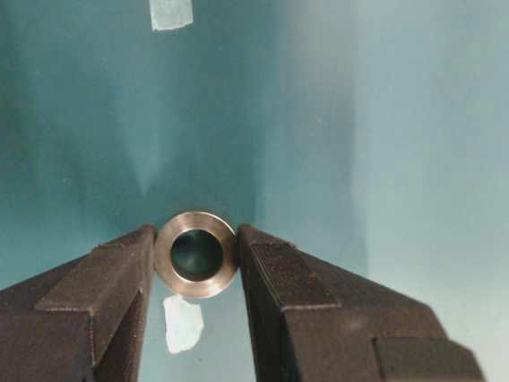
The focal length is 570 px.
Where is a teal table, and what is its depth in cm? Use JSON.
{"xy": [401, 134], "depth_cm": 16.5}
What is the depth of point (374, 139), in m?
0.165
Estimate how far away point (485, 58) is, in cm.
16.2
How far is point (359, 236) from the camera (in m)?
0.169
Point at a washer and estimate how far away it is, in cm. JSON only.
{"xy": [197, 254], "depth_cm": 17.4}
